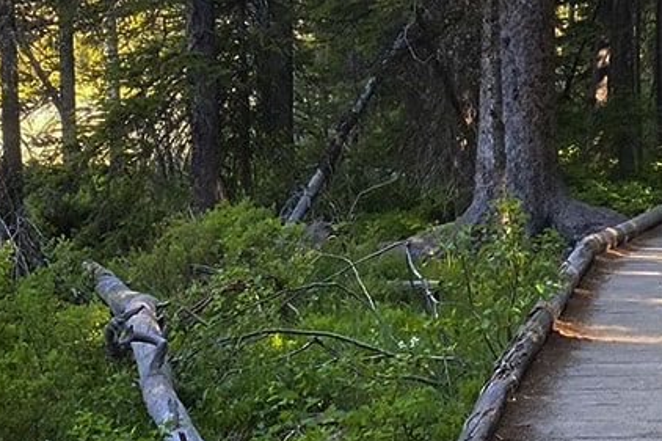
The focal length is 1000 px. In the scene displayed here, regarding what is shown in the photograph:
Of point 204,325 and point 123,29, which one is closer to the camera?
point 204,325

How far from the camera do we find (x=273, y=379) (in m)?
9.14

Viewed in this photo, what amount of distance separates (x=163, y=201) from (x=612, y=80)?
35.0ft

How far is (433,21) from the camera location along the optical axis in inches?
710

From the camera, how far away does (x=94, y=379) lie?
31.7 feet

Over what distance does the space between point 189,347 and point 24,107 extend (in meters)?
9.26

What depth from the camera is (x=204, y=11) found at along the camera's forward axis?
15.1 meters

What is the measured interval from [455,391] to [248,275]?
9.25ft

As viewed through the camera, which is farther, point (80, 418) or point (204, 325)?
point (204, 325)

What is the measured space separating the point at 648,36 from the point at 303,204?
22.2 meters

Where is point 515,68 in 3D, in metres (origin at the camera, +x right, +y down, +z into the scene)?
(2.58, -2.13, 13.81)

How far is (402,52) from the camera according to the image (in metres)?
18.6

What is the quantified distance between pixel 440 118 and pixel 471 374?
11.4 meters

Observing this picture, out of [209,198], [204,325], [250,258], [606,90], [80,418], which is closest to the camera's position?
[80,418]

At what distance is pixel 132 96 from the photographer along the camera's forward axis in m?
15.2

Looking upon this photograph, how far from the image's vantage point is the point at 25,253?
15.2 metres

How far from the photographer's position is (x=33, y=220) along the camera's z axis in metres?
15.6

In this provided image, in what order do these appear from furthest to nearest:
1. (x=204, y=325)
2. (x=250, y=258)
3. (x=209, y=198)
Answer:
(x=209, y=198) → (x=250, y=258) → (x=204, y=325)

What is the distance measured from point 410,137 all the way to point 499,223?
26.2 feet

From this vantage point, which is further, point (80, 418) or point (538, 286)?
point (538, 286)

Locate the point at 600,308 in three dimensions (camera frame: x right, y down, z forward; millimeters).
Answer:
(2667, 871, 9643)

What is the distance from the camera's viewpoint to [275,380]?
908 centimetres

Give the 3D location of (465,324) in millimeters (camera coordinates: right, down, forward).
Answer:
(1317, 1014, 9670)
